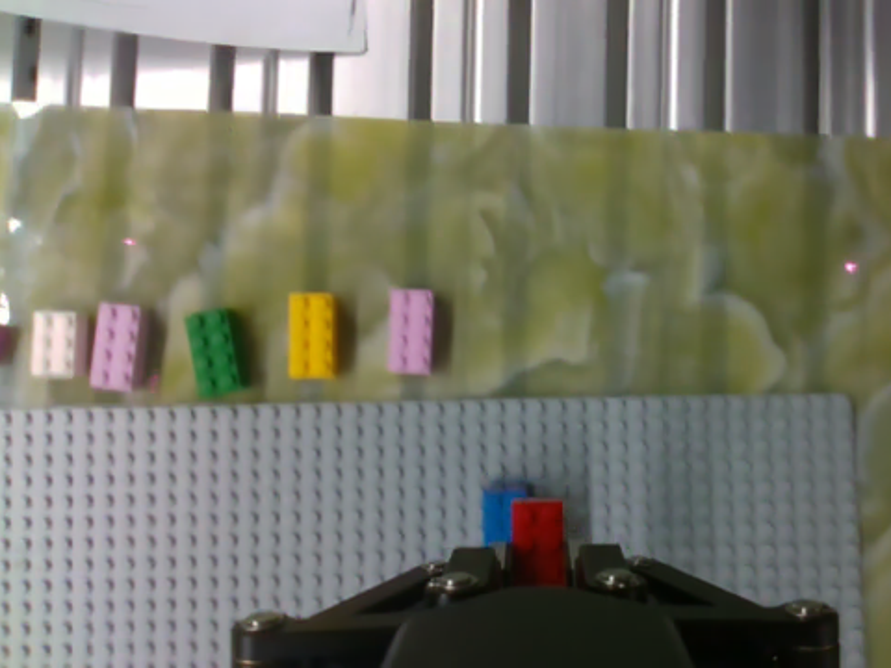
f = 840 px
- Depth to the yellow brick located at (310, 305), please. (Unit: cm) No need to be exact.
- Roughly 32 centimetres.
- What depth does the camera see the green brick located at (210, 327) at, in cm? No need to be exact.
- Roughly 32 centimetres.
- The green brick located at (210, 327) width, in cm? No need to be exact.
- Roughly 2 centimetres.
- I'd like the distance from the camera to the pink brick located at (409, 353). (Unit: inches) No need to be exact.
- Roughly 13 inches.
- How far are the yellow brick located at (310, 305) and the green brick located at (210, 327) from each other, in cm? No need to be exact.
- Roughly 4 centimetres.
